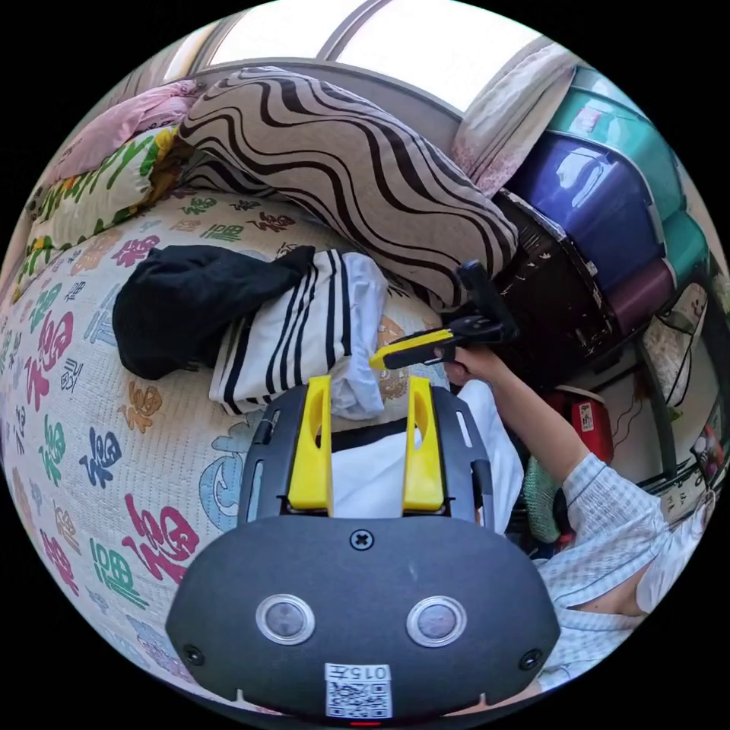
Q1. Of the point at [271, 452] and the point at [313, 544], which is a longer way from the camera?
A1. point at [271, 452]

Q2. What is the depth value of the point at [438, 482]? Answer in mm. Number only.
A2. 65

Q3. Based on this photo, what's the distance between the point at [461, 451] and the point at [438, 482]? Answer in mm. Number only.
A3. 17

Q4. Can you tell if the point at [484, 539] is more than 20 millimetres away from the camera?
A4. yes

